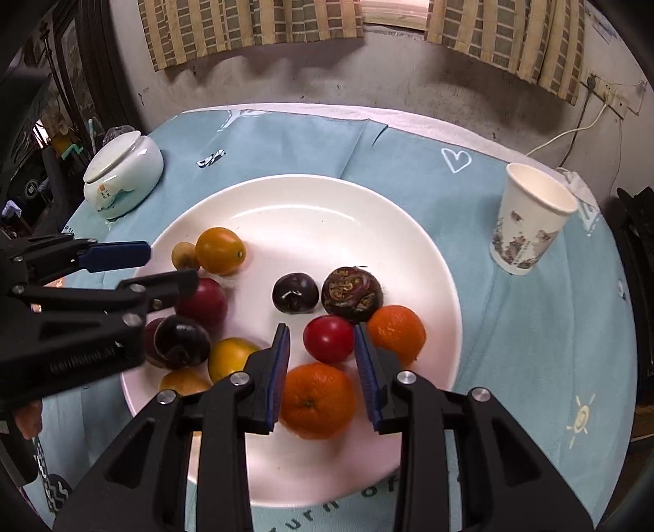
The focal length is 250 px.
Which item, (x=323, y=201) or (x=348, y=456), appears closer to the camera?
(x=348, y=456)

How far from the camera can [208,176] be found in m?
0.276

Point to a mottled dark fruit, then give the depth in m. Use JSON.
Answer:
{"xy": [351, 293], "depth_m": 0.158}

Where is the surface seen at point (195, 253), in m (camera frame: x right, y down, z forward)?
(-0.103, -0.011, 0.183)

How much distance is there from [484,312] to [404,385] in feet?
0.453

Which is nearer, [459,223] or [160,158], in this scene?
[459,223]

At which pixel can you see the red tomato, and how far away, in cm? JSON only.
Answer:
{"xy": [329, 338], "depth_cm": 14.0}

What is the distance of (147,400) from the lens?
12.6 cm

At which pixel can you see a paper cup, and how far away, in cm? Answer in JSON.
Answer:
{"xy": [531, 216], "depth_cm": 13.6}

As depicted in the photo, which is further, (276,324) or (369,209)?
(369,209)

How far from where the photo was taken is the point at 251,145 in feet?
0.993

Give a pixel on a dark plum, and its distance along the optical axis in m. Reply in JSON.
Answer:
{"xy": [294, 293], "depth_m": 0.162}

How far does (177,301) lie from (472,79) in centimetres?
87.3

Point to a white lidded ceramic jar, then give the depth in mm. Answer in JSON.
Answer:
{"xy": [122, 175], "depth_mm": 225}

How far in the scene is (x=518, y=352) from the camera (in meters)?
0.145

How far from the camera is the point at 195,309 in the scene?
148 millimetres

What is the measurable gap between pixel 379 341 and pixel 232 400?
8.4 cm

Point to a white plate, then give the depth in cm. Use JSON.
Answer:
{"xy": [310, 204], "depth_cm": 21.5}

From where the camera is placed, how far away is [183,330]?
0.402 ft

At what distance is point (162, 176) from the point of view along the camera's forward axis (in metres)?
0.291

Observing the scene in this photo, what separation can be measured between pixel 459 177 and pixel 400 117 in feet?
0.475

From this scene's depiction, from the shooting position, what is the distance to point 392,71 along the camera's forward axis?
0.586m

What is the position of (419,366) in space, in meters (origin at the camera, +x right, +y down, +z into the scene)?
(0.060, 0.062, 0.140)
